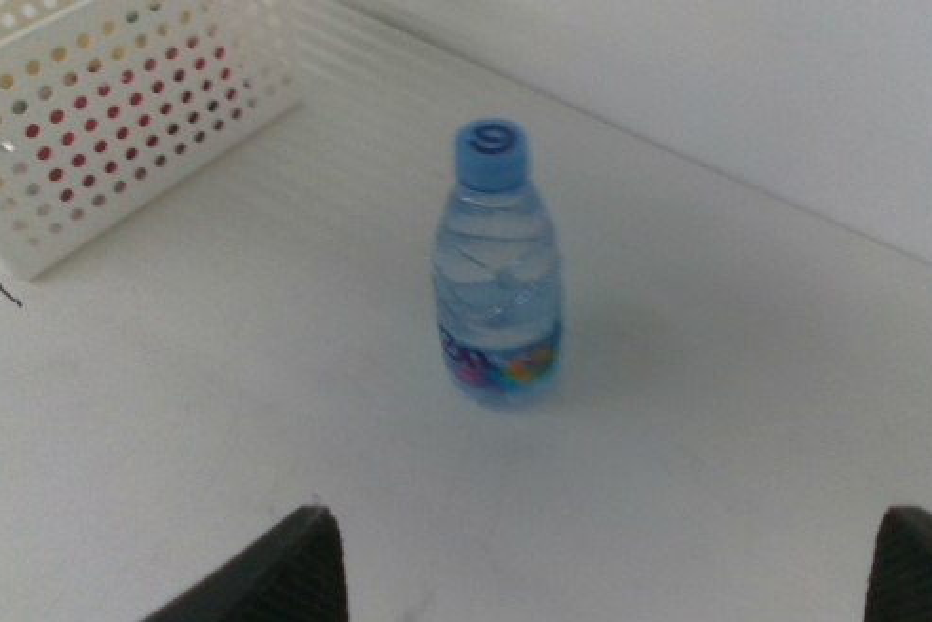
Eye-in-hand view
will need to grip the bottle, how wide is it
I need it in centimetres.
=> 5.8 cm
Calculate the distance from the basket at pixel (111, 88) to the bottle at pixel (495, 238). I need it in centimetres.
=> 26.5 cm
Estimate the camera's range to the basket. I need it in centimetres.
=> 48.3 cm
